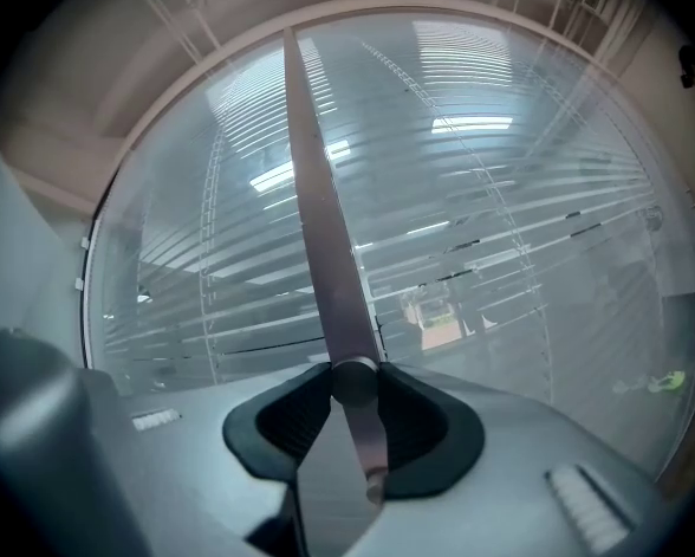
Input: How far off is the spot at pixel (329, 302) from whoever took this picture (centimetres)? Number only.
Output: 11
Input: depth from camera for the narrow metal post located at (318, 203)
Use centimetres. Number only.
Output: 12
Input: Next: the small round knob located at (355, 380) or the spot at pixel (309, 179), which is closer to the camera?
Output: small round knob located at (355, 380)
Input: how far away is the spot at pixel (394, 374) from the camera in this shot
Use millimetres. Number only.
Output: 78
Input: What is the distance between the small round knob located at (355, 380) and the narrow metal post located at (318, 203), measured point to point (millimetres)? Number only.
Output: 116
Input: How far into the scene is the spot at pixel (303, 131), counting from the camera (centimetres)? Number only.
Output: 13
